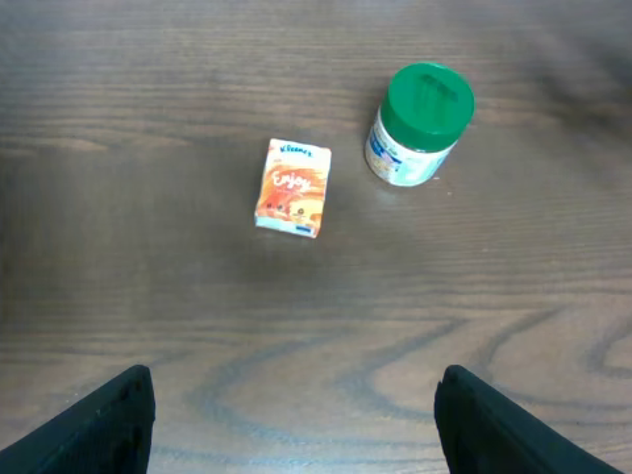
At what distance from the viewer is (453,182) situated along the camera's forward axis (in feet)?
1.29

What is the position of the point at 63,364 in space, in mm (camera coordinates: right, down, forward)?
(-183, 92, 299)

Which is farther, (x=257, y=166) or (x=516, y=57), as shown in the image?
(x=516, y=57)

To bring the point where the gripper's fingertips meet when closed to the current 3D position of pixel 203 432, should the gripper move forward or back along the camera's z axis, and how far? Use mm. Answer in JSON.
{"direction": "forward", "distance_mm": 199}

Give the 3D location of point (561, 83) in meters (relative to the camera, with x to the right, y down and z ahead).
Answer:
(0.252, -0.158, 0.451)

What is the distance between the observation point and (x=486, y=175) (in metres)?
0.40

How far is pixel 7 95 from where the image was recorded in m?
0.38

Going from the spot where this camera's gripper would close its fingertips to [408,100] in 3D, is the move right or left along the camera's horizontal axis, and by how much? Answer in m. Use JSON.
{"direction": "right", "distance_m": 0.073}

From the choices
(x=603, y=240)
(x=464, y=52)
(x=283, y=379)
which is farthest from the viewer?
(x=464, y=52)

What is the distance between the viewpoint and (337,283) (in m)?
0.34

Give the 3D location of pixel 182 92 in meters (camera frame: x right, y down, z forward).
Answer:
(-0.127, -0.136, 0.397)

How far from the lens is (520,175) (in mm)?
402

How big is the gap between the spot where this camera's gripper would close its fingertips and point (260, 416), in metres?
0.23

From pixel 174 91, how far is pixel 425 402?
0.35m

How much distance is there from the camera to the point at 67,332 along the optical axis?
307mm

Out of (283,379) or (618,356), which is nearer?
(283,379)

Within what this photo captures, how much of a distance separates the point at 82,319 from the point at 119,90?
215 mm

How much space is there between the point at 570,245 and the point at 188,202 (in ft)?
1.09

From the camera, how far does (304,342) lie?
0.33 meters

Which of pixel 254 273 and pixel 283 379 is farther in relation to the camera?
pixel 254 273

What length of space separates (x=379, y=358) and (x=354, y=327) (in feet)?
0.10

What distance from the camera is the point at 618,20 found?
496 mm

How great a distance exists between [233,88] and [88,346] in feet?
0.85

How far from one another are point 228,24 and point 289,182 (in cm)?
21.1

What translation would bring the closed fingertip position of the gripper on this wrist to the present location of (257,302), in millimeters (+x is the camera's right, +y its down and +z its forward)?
(-40, 17, 237)

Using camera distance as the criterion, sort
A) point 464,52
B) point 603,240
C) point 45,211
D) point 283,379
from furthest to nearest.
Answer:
point 464,52 → point 603,240 → point 45,211 → point 283,379

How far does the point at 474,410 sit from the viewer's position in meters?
0.08
